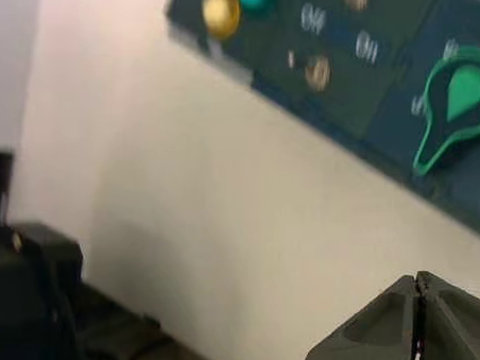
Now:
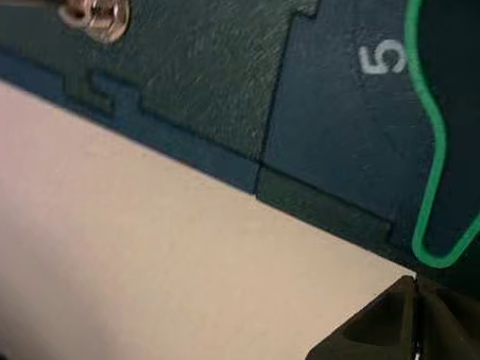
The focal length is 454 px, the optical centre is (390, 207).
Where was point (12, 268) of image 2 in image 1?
[193, 249]
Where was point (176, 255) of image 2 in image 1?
[308, 237]
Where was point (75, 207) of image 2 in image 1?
[251, 205]
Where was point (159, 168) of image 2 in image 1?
[313, 177]
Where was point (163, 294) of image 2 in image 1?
[291, 267]
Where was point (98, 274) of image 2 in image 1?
[251, 253]
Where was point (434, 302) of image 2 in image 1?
on the gripper
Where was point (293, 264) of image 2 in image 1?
[385, 241]
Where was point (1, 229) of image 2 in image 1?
[197, 221]
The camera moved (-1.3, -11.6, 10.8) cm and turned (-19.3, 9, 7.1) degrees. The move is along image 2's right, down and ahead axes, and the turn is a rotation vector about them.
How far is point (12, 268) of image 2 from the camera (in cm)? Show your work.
In image 1: (193, 249)
Lens distortion: too large to triangulate
Depth ≈ 30.1 cm
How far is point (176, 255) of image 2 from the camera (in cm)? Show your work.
In image 1: (308, 237)
Lens distortion: small
Corrected for the turn = (308, 237) rotated by (19.3, -9, -7.1) degrees = (222, 95)
Shift in y = 95 - 255 = -160 px
Pixels from centre = 95 - 207 = -112 px
Depth = (focal length * move down - pixels from centre * move ahead) / shift = (454 * (-11.6) - (-112) * 10.8) / (-160) = (-5266.4 - (-1209.6)) / (-160) = -4056.8 / (-160) = 25.4 cm
